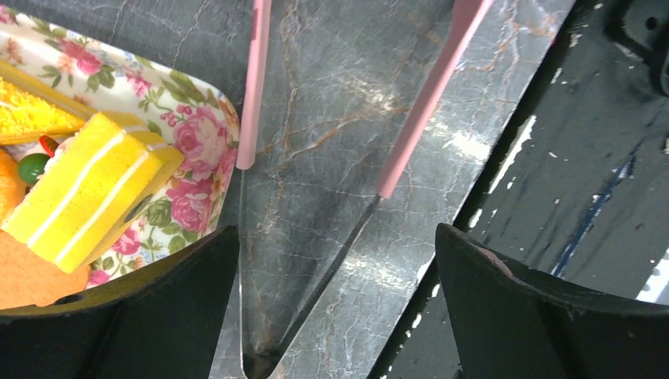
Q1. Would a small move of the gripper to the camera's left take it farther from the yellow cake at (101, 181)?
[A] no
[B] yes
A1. A

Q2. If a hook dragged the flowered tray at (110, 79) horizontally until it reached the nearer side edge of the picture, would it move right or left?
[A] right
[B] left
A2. B

